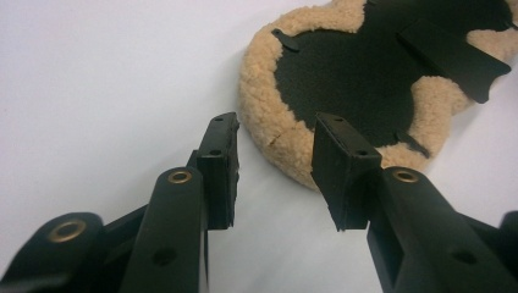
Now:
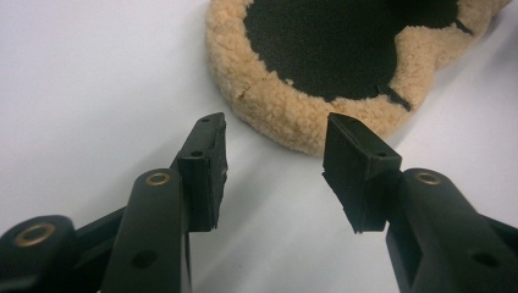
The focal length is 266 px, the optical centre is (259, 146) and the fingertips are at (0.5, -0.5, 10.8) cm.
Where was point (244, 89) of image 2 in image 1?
[275, 137]
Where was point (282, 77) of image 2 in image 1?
[310, 126]
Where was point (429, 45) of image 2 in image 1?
[445, 95]
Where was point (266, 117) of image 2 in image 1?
[295, 163]
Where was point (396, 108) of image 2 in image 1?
[416, 155]
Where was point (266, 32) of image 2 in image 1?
[295, 84]
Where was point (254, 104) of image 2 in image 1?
[284, 151]
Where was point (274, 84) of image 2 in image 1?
[302, 133]
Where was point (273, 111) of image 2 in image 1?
[301, 158]
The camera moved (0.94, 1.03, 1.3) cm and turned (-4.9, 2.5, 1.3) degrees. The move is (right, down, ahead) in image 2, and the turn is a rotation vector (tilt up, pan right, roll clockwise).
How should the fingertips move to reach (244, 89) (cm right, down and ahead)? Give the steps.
In image 1: (275, 137)
Lens distortion: small
Without the rotation = (275, 137) rotated by (4.9, -2.5, -1.3) degrees = (263, 114)
Shift in y = 114 - 89 = 25 px
Pixels from centre = 114 - 146 = -32 px
Depth = (focal length · move down - pixels from centre · move ahead) / shift = (266 · 1.03 - (-32) · 1.3) / 25 = (273.98 - (-41.6)) / 25 = 315.58 / 25 = 12.6 cm
Right of the camera = (x - centre x) · depth / focal length = (244 - 259) · 12.6 / 266 = -0.7 cm
Down from the camera = (y - centre y) · depth / focal length = (89 - 146) · 12.6 / 266 = -2.7 cm
From the fingertips = (right, down, depth) - fingertips = (-0.7, -2.7, 12.6) - (0.5, -0.5, 10.8) = (-1.2, -2.2, 1.8) cm
Between the fingers? no
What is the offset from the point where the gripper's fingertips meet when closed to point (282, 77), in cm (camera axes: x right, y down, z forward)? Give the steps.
In image 1: (310, 126)
Lens distortion: small
Without the rotation = (310, 126) rotated by (4.9, -2.5, -1.3) degrees = (298, 102)
Shift in y = 102 - 77 = 25 px
Pixels from centre = 102 - 146 = -44 px
Depth = (focal length · move down - pixels from centre · move ahead) / shift = (266 · 1.03 - (-44) · 1.3) / 25 = (273.98 - (-57.2)) / 25 = 331.18 / 25 = 13.2 cm
Right of the camera = (x - centre x) · depth / focal length = (282 - 259) · 13.2 / 266 = 1.1 cm
Down from the camera = (y - centre y) · depth / focal length = (77 - 146) · 13.2 / 266 = -3.4 cm
From the fingertips = (right, down, depth) - fingertips = (1.1, -3.4, 13.2) - (0.5, -0.5, 10.8) = (0.6, -2.9, 2.4) cm
Between the fingers? no
